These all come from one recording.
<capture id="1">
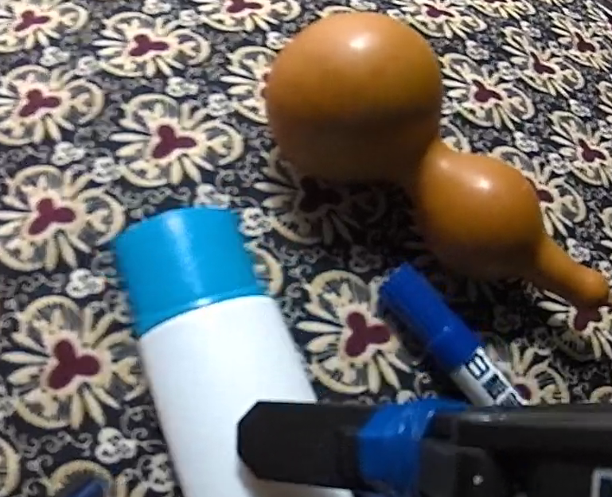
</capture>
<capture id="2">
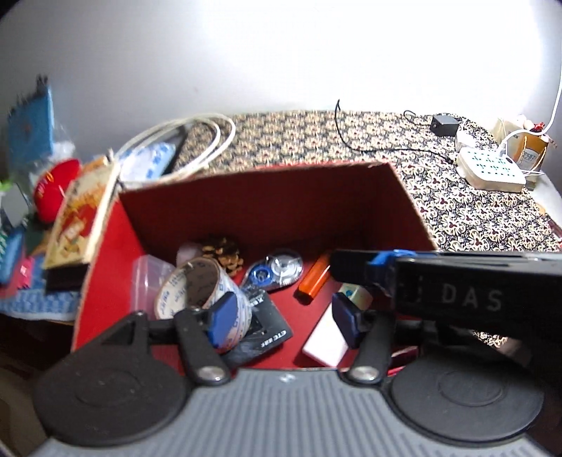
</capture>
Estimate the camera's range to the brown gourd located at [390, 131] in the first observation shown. About 16.9cm.
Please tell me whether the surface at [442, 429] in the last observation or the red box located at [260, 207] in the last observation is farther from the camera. The red box located at [260, 207] in the last observation is deeper.
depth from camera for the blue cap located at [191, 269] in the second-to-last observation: Looks like 15.4cm.
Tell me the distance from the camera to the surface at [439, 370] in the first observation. It's roughly 18.0cm from the lens.
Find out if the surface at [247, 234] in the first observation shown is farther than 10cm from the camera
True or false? true
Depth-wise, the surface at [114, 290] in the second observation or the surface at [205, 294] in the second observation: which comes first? The surface at [114, 290] in the second observation is in front.
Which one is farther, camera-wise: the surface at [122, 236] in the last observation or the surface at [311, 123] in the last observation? The surface at [311, 123] in the last observation is the farther one.
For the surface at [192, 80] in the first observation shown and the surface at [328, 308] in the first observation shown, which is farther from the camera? The surface at [192, 80] in the first observation shown is more distant.
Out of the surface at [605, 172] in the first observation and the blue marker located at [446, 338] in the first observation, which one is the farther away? I'd go with the surface at [605, 172] in the first observation.
